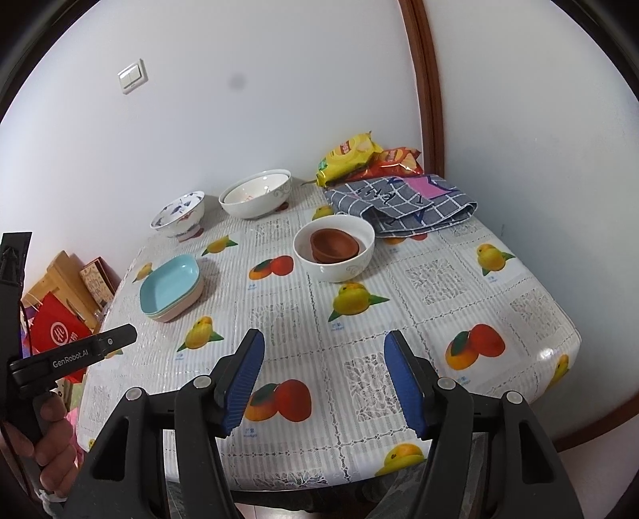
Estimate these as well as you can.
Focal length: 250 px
Question: Camera distance of point x=165, y=376 in cm?
Answer: 29.4 centimetres.

Question: As seen in the photo, which lies farther from the camera: the white bowl at pixel x=341, y=271 or point x=410, y=363?
Answer: The white bowl at pixel x=341, y=271.

Question: How do point x=380, y=224 and point x=270, y=118 compare, which is closer to the camera?
Answer: Point x=380, y=224.

Question: depth of point x=488, y=350
(in cm)
Answer: 24.1 centimetres.

Question: Need depth of point x=314, y=243 from the camera. (in cm)
Answer: 35.3 centimetres.

